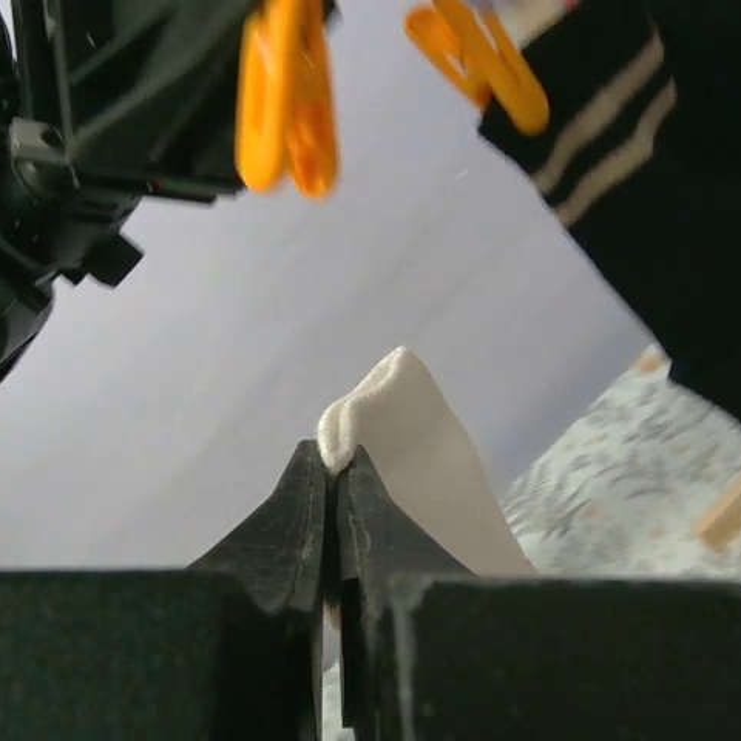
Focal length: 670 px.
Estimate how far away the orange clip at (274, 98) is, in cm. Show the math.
Physical size ≈ 2.2 cm
Opposite edges: (240, 98), (332, 98)
Size in the image = 332 - 240 = 92 px
Depth = focal length · physical size / size in the image = 670 · 2.2 / 92 = 16.0 cm
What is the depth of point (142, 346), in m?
0.681
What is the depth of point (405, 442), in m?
0.152
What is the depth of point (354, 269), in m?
0.704
